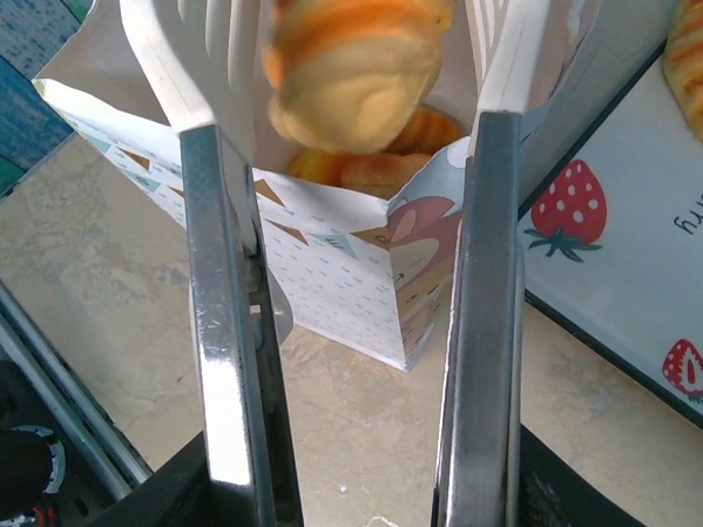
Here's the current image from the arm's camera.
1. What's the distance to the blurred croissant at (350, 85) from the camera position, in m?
approx. 0.131 metres
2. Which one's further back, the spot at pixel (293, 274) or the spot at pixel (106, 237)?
the spot at pixel (106, 237)
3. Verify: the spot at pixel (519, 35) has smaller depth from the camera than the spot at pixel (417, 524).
yes
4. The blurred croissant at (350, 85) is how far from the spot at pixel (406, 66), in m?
approx. 0.017 metres
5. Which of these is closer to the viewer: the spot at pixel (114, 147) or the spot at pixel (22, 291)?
the spot at pixel (114, 147)
